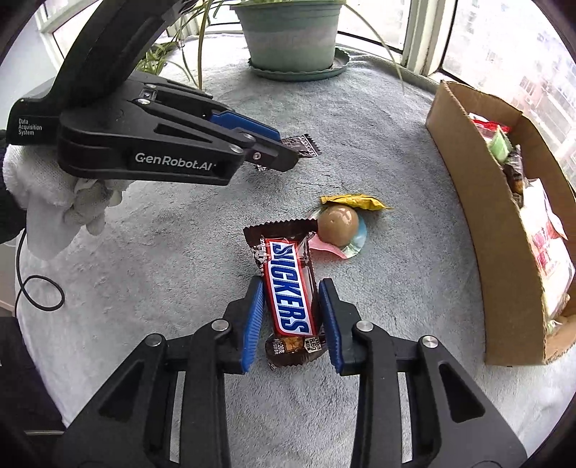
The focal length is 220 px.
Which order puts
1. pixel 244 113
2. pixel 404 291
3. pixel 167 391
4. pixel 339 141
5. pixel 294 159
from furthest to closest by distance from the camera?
pixel 244 113, pixel 339 141, pixel 294 159, pixel 404 291, pixel 167 391

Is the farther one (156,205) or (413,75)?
(413,75)

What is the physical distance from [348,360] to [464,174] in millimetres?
172

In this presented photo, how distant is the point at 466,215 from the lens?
0.471 feet

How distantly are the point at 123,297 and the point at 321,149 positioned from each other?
0.691 ft

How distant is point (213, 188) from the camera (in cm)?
17.4

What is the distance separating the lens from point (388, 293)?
0.423ft

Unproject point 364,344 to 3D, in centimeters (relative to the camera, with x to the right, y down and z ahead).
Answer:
(2.7, 4.2, 6.9)

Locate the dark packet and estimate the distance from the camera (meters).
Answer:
(306, 146), 0.173 meters

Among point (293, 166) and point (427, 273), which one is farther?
point (293, 166)

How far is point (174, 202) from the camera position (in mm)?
172

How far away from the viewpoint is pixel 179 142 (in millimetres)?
78

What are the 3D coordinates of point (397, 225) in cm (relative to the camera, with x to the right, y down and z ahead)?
(7.8, -0.2, 14.8)

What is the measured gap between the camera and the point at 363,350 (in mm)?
67

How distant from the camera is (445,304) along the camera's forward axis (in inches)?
4.71

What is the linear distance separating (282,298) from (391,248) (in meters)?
0.085

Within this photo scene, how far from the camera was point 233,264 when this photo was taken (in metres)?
0.145
